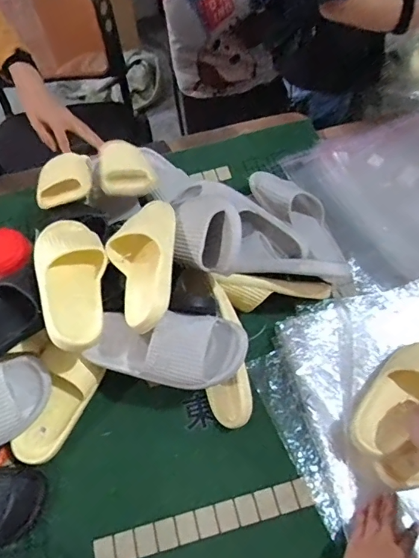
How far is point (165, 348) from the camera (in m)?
0.64
